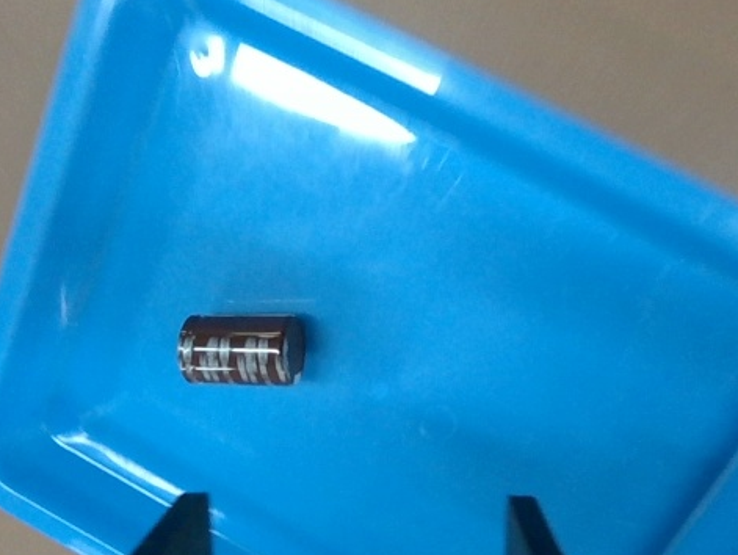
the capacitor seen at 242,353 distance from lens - 9.4 in
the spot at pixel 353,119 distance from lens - 9.7 in
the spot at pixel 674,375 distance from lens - 9.3 in
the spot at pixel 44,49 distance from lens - 10.6 in
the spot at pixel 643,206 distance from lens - 8.2 in
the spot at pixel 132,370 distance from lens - 11.3 in
